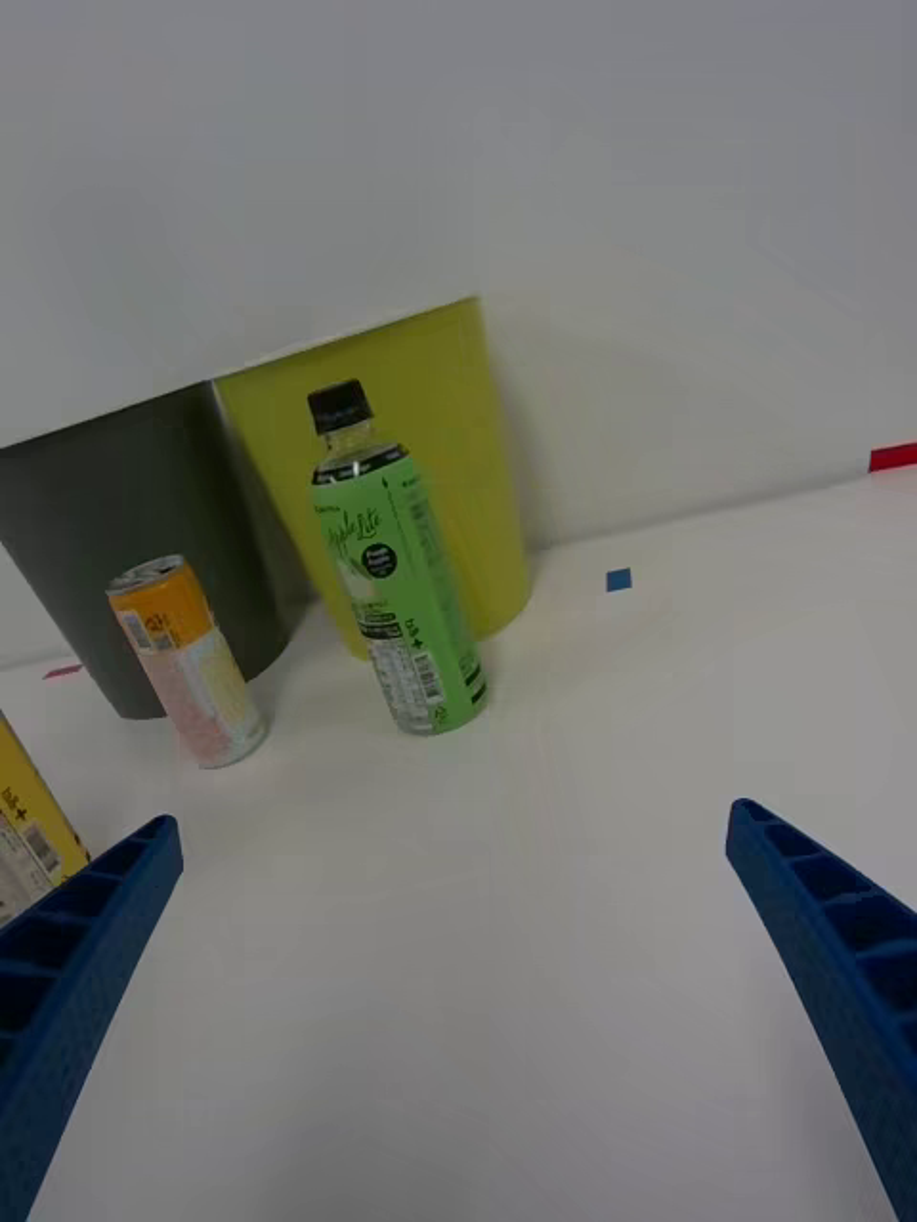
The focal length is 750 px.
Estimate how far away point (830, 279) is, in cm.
56.9
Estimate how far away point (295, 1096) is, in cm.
26.4
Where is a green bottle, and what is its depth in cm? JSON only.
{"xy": [373, 510], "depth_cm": 39.5}
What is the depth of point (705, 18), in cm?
50.1
